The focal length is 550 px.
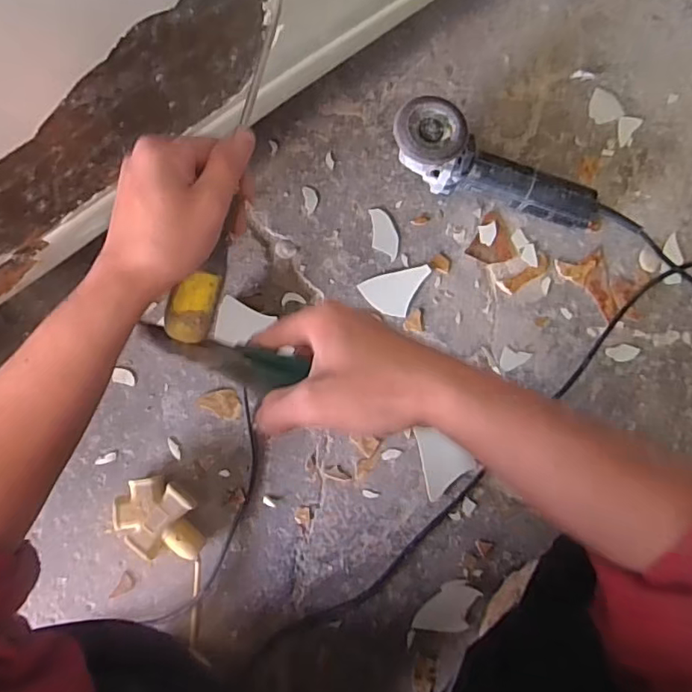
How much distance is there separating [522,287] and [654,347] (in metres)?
0.19

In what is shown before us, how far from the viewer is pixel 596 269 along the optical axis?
761 millimetres

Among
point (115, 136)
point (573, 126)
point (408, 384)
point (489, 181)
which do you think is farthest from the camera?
point (573, 126)

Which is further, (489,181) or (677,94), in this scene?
(677,94)

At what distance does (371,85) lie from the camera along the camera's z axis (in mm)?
783

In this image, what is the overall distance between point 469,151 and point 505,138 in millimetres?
124

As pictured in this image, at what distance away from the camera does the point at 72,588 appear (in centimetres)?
65.7

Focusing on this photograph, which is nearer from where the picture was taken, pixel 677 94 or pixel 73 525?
pixel 73 525

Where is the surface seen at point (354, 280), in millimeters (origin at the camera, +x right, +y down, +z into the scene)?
(11, -89, 738)

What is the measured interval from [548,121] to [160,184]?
66.9 cm

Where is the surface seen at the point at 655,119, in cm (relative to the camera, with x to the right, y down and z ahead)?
(43.6, -32.0, 79.3)

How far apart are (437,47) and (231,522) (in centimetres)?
71.9

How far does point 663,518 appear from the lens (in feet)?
0.86

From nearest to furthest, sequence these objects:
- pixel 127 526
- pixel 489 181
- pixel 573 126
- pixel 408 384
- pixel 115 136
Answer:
1. pixel 408 384
2. pixel 115 136
3. pixel 127 526
4. pixel 489 181
5. pixel 573 126

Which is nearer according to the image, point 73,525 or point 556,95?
point 73,525

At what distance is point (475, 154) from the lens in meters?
0.70

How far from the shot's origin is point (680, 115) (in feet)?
2.61

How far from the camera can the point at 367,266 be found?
29.14 inches

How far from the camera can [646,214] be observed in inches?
30.69

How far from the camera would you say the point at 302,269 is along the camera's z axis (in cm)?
73.4

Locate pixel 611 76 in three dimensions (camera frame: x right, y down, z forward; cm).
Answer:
(38.2, -39.0, 80.5)

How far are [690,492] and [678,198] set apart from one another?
65.9 centimetres

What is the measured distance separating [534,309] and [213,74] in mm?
527
